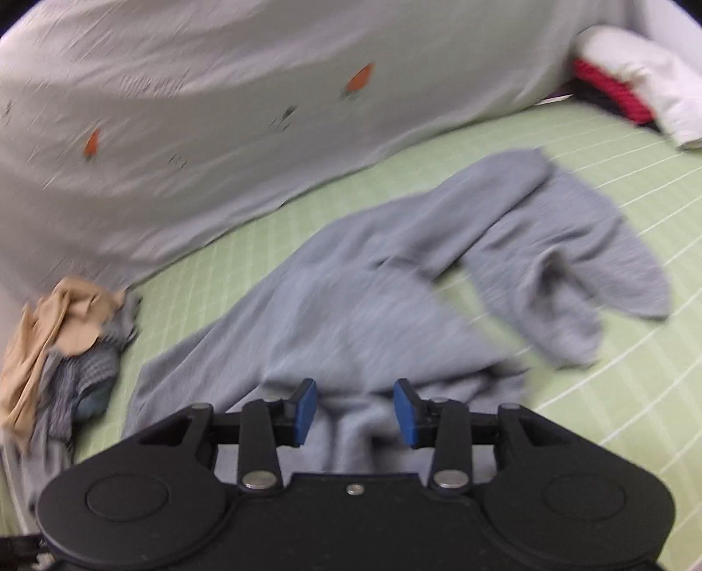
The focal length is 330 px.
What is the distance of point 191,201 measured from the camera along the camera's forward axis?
521mm

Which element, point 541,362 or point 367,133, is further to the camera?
point 367,133

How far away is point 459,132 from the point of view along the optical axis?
1.672 ft

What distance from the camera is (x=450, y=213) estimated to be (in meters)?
0.34

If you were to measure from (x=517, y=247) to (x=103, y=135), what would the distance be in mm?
643

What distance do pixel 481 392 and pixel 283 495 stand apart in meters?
0.16

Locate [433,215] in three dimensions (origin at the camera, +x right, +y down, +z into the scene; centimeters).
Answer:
(7.9, -9.6, 33.6)

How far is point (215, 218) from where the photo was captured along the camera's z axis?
54.1cm

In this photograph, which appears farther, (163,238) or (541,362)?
(163,238)

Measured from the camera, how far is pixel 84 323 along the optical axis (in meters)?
0.38

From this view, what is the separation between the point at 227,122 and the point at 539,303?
19.67 inches

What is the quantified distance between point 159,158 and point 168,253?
0.19m

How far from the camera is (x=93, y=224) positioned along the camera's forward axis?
0.49m

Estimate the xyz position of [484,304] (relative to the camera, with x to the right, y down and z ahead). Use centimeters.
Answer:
(10.4, -0.1, 25.8)

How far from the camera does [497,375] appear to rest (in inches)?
7.44

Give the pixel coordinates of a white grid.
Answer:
(636, 395)

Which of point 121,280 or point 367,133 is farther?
point 121,280

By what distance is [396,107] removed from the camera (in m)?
0.47
